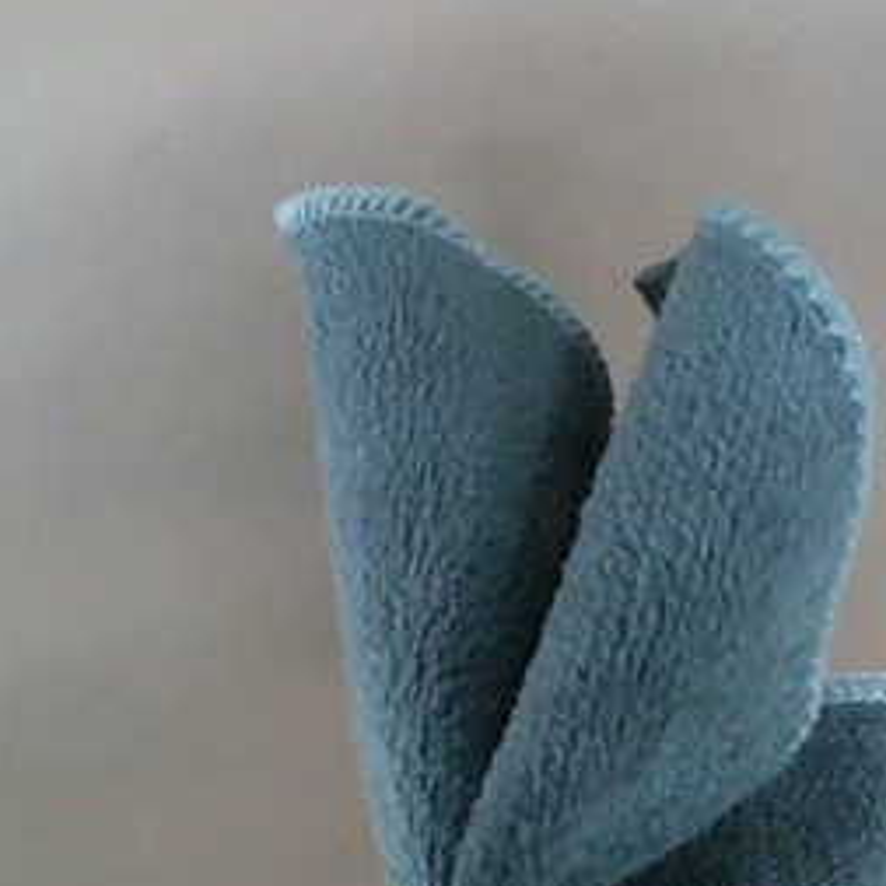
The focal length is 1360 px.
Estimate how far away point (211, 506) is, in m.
0.439
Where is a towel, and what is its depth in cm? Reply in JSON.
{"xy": [621, 642], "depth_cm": 15.6}
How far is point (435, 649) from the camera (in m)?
0.170
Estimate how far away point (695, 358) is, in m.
0.169
